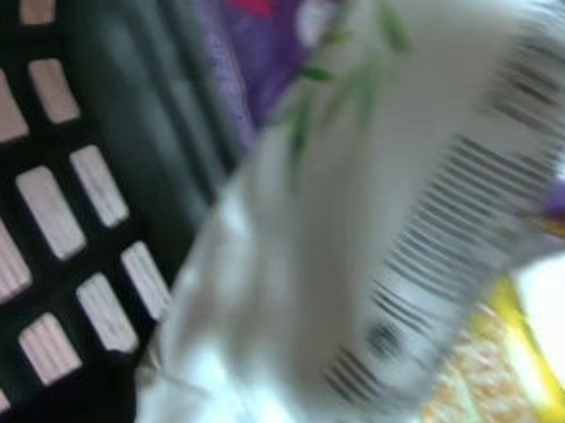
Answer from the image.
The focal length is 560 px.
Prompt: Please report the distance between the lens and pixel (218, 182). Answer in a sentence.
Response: Pixel (218, 182) sits about 8.3 inches away.

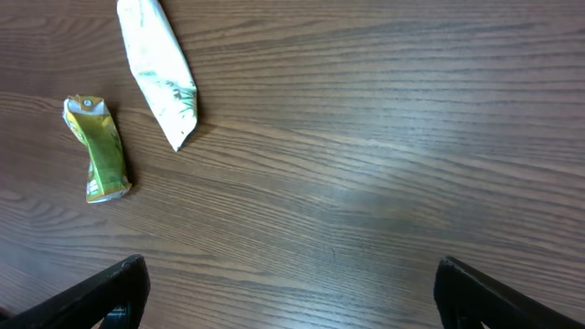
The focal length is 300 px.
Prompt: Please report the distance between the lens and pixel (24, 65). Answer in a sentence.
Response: Pixel (24, 65) sits about 18.8 inches away.

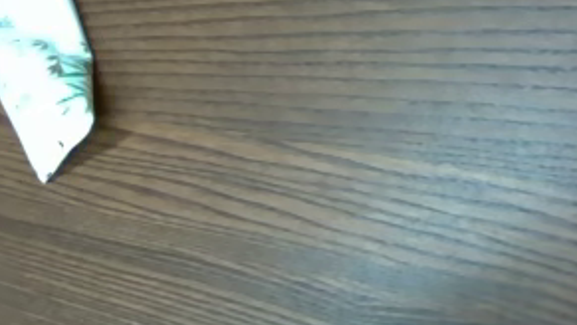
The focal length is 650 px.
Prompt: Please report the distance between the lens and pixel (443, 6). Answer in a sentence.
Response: Pixel (443, 6) sits about 13.3 inches away.

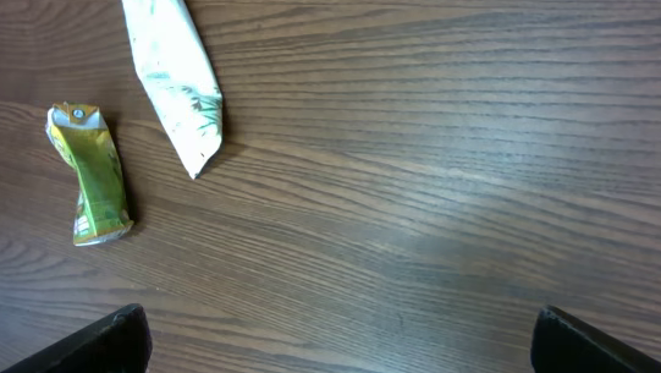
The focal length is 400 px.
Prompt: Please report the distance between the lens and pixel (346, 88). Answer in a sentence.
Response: Pixel (346, 88) sits about 13.0 inches away.

